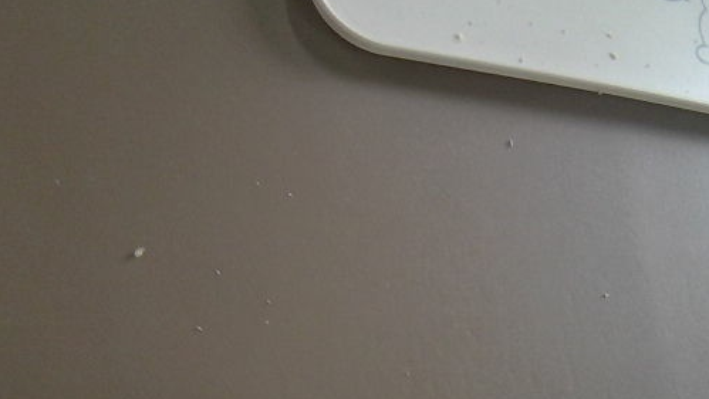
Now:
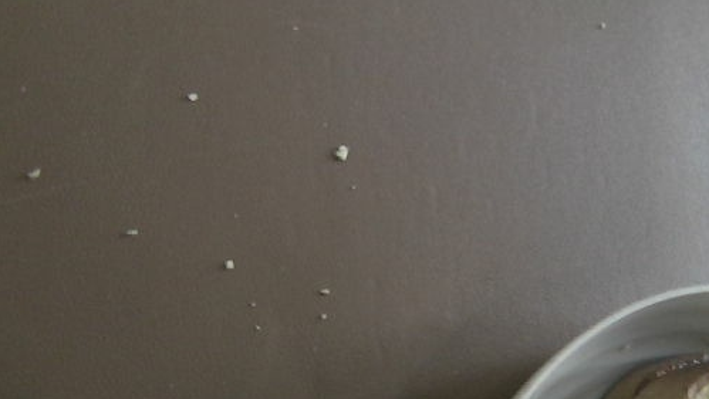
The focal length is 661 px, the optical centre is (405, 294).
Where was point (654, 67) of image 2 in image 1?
[642, 311]
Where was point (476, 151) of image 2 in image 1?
out of view
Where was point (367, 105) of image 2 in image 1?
out of view
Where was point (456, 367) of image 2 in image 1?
out of view
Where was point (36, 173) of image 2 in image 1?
out of view
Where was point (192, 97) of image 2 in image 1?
out of view
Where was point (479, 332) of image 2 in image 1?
out of view
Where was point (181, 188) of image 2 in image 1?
out of view
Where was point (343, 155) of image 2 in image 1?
out of view
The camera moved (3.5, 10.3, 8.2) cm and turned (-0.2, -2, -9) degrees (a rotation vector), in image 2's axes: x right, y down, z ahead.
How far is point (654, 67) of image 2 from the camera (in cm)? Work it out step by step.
In image 1: (642, 311)
Lens distortion: small
Corrected for the turn = (642, 311) rotated by (0.2, 2, 9) degrees = (663, 348)
Parallax in y = 348 - 67 = 281 px
Pixels from centre = 348 - 294 = 54 px
Depth = (focal length × move down - pixels from centre × move ahead) / parallax = (661 × 10.3 - 54 × 8.2) / 281 = (6808.3 - 442.8) / 281 = 6365.5 / 281 = 22.7 cm
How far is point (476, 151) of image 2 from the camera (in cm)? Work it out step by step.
In image 1: out of view, so can't triangulate
Estimated depth ≈ 19.6 cm
